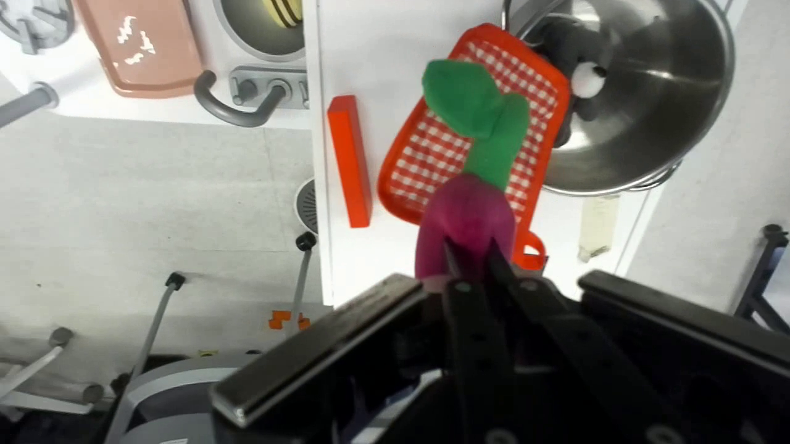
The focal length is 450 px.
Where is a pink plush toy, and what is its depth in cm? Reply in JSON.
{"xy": [466, 210], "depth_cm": 16.5}
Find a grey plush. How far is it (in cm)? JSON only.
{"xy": [571, 50], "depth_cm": 25.4}
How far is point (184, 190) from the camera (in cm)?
139.7
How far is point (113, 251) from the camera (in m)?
1.57
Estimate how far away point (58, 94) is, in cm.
72.8
